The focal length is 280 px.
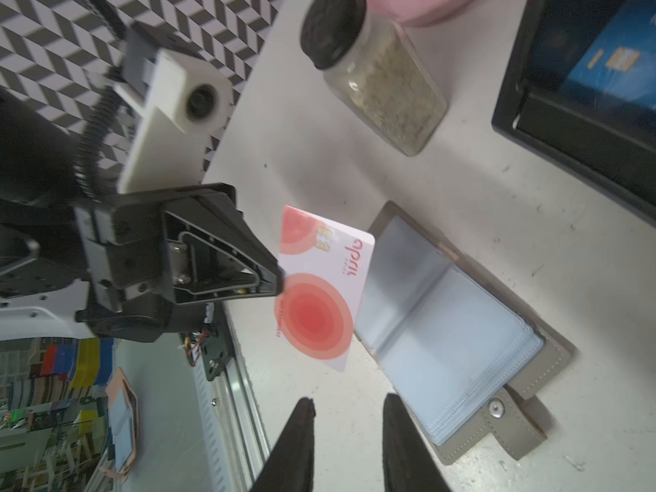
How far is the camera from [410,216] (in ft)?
0.742

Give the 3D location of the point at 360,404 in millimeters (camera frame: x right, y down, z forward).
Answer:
(28, 126, 226)

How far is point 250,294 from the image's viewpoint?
17.0 cm

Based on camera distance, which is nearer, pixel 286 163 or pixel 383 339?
pixel 383 339

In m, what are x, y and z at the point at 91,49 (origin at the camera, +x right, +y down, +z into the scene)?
(-0.366, -0.284, 0.454)

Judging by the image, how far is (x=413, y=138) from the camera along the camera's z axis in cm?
22.0

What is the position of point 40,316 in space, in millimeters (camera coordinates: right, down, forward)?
(-295, 68, 290)

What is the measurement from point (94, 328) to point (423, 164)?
0.396 meters

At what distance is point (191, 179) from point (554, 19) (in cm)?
22.4

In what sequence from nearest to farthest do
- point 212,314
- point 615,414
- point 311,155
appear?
point 615,414 < point 311,155 < point 212,314

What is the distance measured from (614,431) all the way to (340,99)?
22.8cm

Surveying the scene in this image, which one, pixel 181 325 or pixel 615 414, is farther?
pixel 181 325

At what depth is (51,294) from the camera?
0.954ft

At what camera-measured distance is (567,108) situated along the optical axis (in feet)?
0.421

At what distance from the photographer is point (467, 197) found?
197 mm

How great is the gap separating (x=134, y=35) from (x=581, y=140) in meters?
0.227

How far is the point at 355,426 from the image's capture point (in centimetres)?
22.5

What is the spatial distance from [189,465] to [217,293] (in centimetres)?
38.1

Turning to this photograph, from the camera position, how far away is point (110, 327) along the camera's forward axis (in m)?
0.336

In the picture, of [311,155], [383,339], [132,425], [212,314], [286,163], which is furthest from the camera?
[132,425]

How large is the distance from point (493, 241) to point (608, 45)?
0.359 feet

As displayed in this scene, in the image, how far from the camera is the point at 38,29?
420 mm

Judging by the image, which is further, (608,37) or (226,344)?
(226,344)
